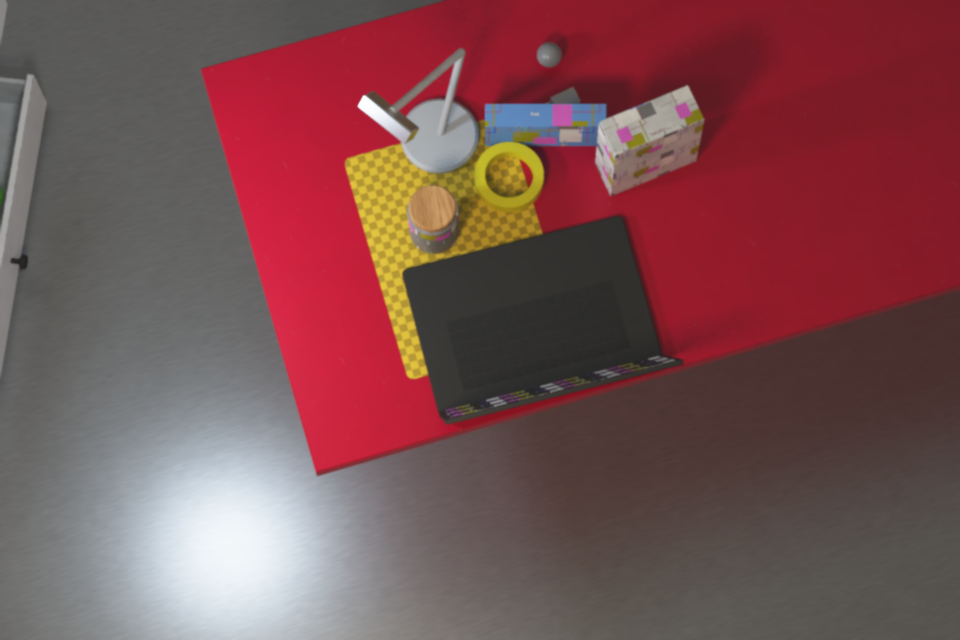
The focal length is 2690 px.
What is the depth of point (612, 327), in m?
4.137
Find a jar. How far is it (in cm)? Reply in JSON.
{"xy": [433, 219], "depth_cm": 407.4}
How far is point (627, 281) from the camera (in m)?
4.157
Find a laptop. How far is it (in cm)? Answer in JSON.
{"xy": [533, 320], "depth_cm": 414.2}
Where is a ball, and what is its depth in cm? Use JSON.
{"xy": [549, 54], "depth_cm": 423.4}
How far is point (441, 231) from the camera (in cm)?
408.6
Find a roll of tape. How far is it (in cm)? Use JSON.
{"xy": [509, 152], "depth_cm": 420.8}
